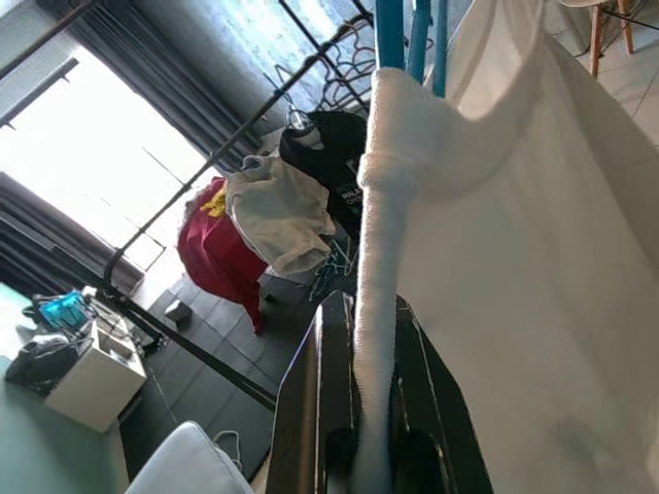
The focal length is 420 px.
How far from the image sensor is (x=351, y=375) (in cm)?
7.2

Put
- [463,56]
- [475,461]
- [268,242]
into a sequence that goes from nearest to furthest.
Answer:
[475,461] → [463,56] → [268,242]

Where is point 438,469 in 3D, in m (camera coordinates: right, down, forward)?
(0.016, 0.034, 0.063)

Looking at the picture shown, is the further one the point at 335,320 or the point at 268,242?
the point at 268,242

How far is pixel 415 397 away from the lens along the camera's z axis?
0.224 feet

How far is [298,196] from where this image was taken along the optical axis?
1.15 metres

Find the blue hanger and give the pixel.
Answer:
[396,31]

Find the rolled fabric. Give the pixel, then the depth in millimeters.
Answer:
(376, 308), 75 millimeters

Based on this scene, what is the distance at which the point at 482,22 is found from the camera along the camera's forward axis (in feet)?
0.76

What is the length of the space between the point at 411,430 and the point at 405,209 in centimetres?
3.9

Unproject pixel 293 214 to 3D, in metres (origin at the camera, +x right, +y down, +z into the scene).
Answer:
(-0.102, -0.074, 1.081)

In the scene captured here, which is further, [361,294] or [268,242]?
[268,242]

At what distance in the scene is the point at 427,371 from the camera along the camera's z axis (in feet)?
0.24

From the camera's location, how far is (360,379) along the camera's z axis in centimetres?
7.2

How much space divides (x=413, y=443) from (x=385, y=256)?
3.2 centimetres

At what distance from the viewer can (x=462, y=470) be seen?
0.206 feet

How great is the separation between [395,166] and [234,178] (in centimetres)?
98.8

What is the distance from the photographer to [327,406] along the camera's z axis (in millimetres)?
66
